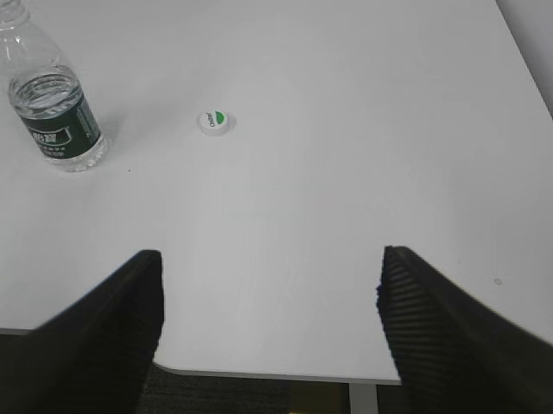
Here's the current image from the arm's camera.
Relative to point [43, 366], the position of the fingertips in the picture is higher.
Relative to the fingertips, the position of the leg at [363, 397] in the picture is lower.
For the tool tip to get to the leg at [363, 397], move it 8.0 cm right, 24.5 cm down and 16.3 cm forward.
